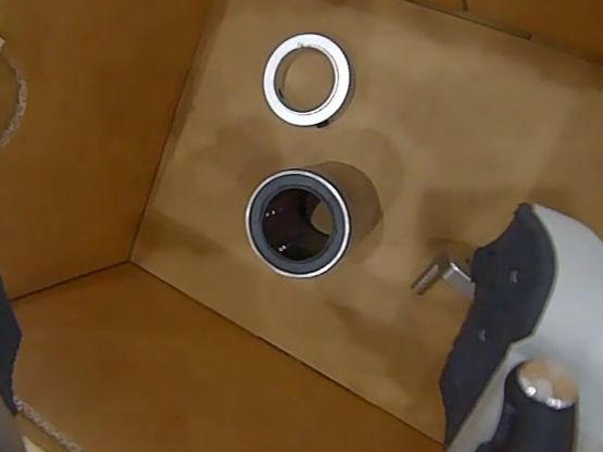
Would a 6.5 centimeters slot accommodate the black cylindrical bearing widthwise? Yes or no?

yes

